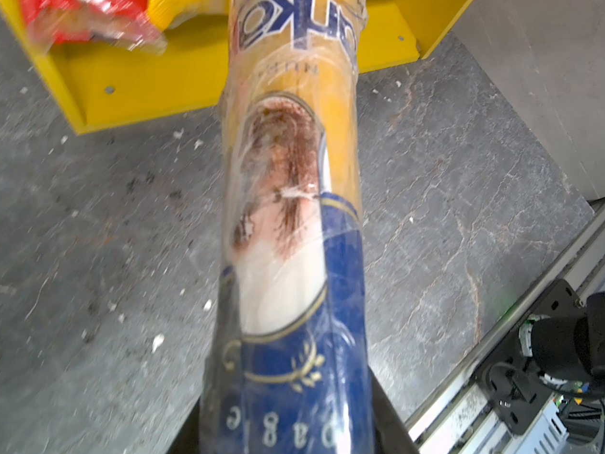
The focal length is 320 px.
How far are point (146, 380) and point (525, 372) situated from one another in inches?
15.82

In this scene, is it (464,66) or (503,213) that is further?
(464,66)

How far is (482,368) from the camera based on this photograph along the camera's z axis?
0.378 meters

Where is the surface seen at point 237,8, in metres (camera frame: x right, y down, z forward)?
(-0.021, -0.065, 0.097)

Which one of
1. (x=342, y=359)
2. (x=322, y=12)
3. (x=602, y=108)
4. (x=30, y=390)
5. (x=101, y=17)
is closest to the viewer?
(x=342, y=359)

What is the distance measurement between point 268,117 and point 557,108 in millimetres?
666

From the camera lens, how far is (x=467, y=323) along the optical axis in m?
0.397

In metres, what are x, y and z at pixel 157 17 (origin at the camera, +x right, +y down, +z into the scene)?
(-0.099, -0.134, 0.208)

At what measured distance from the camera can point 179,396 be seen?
0.291 m

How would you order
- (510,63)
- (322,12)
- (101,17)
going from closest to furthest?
1. (322,12)
2. (101,17)
3. (510,63)

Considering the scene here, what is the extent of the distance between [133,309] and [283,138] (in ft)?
0.929

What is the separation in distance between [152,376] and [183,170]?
191mm

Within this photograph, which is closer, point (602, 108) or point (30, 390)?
point (30, 390)

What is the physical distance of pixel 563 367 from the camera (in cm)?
36.1

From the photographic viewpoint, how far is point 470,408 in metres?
0.368

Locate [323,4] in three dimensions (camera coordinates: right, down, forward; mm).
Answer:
(6, -62, 92)

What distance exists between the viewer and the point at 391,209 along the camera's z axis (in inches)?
16.23

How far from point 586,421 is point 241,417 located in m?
0.509

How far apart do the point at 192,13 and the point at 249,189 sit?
0.224 metres

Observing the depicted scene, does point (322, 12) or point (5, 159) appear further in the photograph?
point (5, 159)

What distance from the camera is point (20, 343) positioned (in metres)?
0.267

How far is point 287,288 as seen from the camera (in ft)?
0.213

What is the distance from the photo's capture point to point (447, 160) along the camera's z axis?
465 mm
